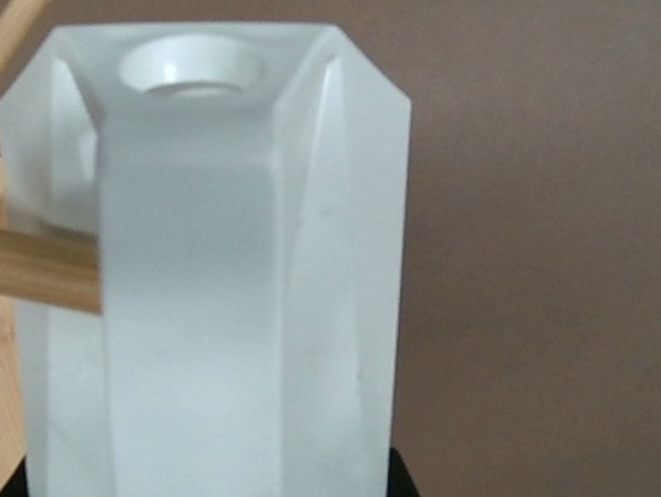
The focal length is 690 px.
Relative to the camera, the surface at column 431, row 492 sits at a depth of 0.415 m.
The depth of the surface at column 529, row 165 is 0.430 m.
Seen from the camera, the surface at column 99, row 490 lies at a depth of 0.104 m.
The estimated depth of the surface at column 436, row 224 from the camera is 0.415 m.
Subtracting the depth of the surface at column 134, row 72 from that of the surface at column 424, row 277 gives 0.317 m.
Along the camera's viewing axis, the surface at column 308, row 272 is 0.100 m out.
The Euclidean distance from the surface at column 134, row 72 to the surface at column 529, row 165 measures 0.366 m.
